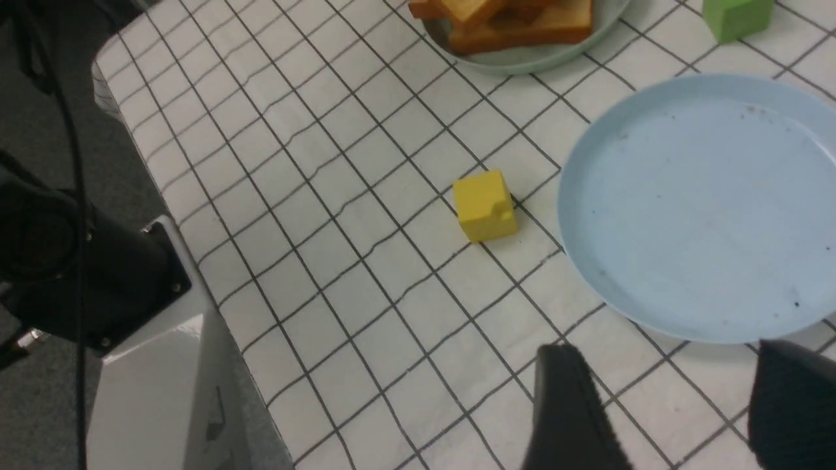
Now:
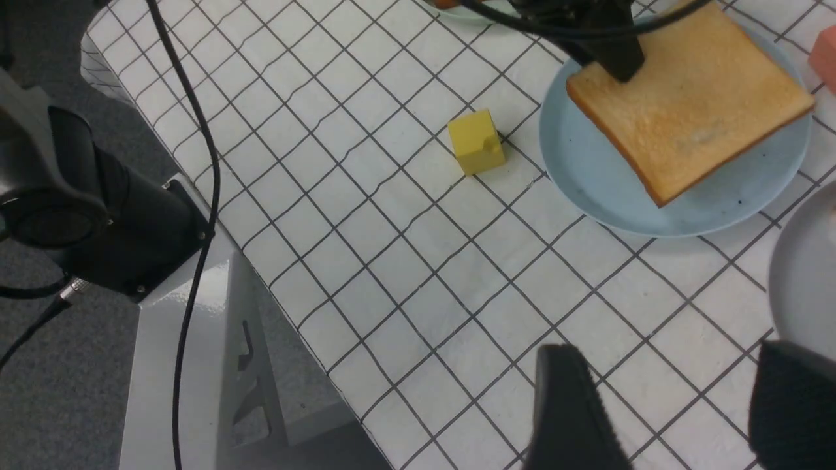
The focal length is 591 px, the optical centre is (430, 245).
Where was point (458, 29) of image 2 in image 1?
[475, 79]
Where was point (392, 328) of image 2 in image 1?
[372, 418]
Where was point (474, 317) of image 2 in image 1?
[468, 415]
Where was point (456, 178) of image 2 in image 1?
[461, 245]
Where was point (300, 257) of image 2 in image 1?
[280, 322]
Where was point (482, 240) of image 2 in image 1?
[484, 321]
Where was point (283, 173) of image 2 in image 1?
[273, 224]
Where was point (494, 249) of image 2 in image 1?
[497, 333]
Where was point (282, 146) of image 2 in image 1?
[275, 193]
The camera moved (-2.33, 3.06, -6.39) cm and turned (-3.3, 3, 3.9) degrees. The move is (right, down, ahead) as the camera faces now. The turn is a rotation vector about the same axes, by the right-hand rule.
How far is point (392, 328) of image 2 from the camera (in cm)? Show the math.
Match in image 1: (372, 418)
Lens distortion: small
Without the rotation = (372, 418) rotated by (3.3, -3, -3.9) degrees = (352, 387)
Shift in y = 387 − 328 = 59 px
Pixels from centre = 387 − 245 = 142 px
Depth = (focal length × move down − pixels from centre × move ahead) ÷ shift = (591 × 3.06 − 142 × (-6.39)) ÷ 59 = (1808.46 − (-907.38)) ÷ 59 = 2715.84 ÷ 59 = 46.0 cm
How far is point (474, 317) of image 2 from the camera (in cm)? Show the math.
Match in image 1: (468, 415)
Lens distortion: small
Without the rotation = (468, 415) rotated by (3.3, -3, -3.9) degrees = (447, 376)
Shift in y = 376 − 317 = 59 px
Pixels from centre = 376 − 245 = 131 px
Depth = (focal length × move down − pixels from centre × move ahead) ÷ shift = (591 × 3.06 − 131 × (-6.39)) ÷ 59 = (1808.46 − (-837.09)) ÷ 59 = 2645.55 ÷ 59 = 44.8 cm
